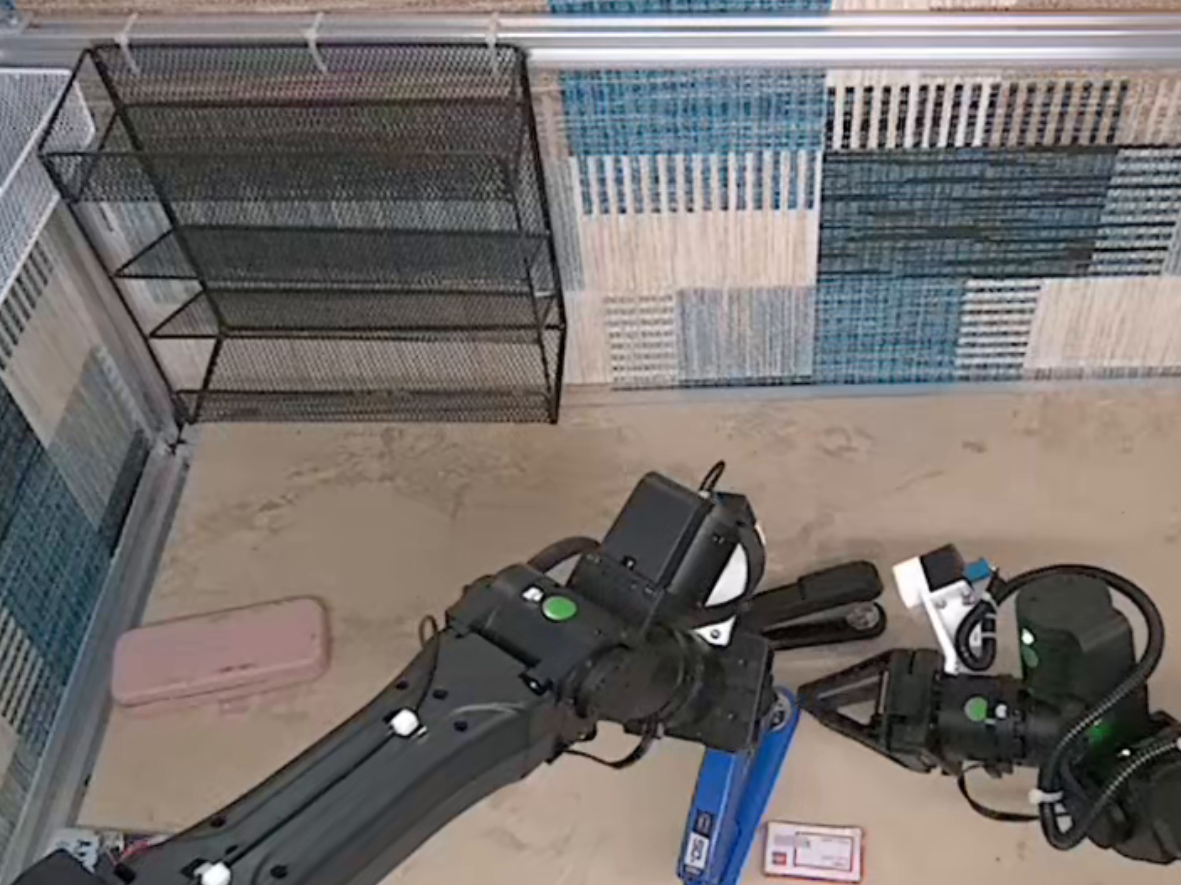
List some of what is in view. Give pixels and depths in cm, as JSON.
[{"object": "black wire shelf rack", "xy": [303, 234], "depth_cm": 113.1}]
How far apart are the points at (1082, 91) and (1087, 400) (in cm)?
31.2
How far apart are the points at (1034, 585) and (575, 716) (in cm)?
33.0
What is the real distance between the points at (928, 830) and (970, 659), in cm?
19.0
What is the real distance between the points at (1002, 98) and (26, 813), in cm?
97.5
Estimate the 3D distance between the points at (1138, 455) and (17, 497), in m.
0.98
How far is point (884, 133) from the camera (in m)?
1.08
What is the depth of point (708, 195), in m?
1.12
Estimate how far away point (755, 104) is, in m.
1.05
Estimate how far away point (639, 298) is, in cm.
120.1
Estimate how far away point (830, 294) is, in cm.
120.3
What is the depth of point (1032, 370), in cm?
128.6
